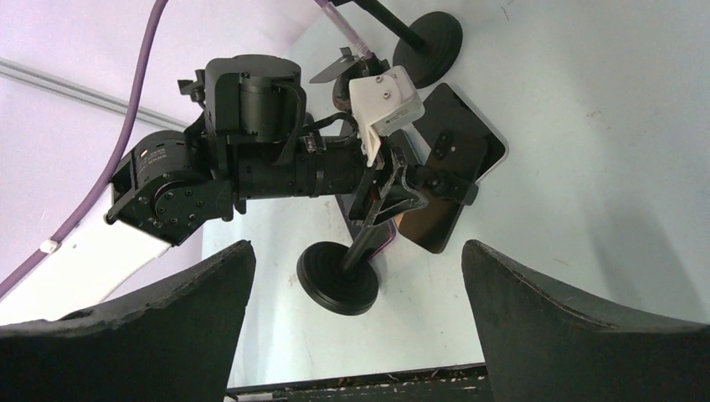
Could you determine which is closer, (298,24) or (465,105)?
(465,105)

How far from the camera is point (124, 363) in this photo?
0.068 metres

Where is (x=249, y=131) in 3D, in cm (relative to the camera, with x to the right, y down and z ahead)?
(-8.2, -5.3, 27.2)

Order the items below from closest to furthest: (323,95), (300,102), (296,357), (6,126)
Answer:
(300,102) < (296,357) < (323,95) < (6,126)

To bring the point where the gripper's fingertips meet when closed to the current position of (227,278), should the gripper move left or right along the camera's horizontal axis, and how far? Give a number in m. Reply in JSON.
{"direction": "left", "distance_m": 0.042}

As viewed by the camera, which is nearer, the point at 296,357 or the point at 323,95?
the point at 296,357

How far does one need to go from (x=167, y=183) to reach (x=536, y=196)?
342mm

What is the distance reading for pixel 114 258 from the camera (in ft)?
0.900

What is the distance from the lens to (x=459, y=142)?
44.4 cm

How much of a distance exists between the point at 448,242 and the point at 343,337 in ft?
0.709

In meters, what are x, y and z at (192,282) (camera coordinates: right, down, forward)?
(-0.044, 0.022, 0.097)

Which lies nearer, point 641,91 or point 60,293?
point 60,293

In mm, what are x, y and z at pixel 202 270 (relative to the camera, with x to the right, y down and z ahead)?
(-46, 20, 106)

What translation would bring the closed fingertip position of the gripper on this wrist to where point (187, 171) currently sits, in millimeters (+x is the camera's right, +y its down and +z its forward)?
(-122, -40, 111)

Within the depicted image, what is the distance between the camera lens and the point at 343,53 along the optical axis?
63.3cm

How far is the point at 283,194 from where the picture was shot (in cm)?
31.8

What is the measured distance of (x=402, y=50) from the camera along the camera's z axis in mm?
543

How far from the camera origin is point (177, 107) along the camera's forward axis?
99.2 centimetres

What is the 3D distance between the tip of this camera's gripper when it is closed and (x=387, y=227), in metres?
0.358

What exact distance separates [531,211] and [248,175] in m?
0.283

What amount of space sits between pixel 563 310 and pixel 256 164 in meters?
0.260

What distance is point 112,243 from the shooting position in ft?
0.875

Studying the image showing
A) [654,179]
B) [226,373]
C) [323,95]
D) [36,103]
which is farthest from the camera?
[36,103]

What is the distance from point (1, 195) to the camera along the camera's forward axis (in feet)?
2.392

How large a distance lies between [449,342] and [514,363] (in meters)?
0.338

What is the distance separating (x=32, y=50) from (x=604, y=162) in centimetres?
108.1

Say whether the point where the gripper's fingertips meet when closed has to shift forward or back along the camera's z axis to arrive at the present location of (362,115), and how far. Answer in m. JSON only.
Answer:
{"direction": "forward", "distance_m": 0.143}
